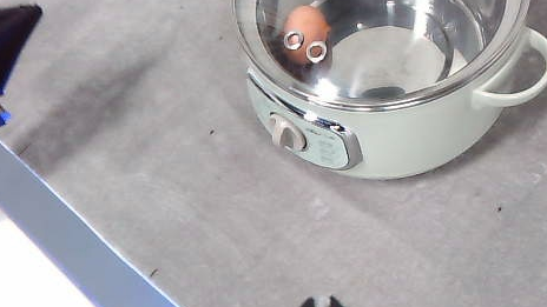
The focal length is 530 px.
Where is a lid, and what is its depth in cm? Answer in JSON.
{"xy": [361, 19], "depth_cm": 55.5}
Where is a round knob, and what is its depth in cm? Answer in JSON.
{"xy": [287, 137], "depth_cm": 44.7}
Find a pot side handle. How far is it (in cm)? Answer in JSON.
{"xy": [539, 42], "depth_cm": 40.6}
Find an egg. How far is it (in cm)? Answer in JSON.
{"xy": [305, 27], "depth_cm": 41.4}
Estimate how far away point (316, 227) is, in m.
0.503
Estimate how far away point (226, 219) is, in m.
0.519
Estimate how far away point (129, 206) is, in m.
0.537
